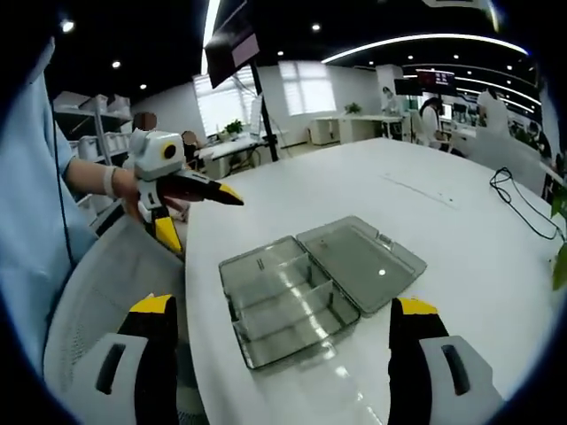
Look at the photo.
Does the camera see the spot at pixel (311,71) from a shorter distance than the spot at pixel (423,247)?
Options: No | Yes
No
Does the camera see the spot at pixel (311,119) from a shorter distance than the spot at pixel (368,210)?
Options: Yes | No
No
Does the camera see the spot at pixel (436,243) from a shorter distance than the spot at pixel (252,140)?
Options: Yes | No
Yes
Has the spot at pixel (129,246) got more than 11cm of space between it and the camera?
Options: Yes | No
Yes
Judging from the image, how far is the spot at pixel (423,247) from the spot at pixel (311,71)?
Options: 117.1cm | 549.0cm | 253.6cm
549.0cm
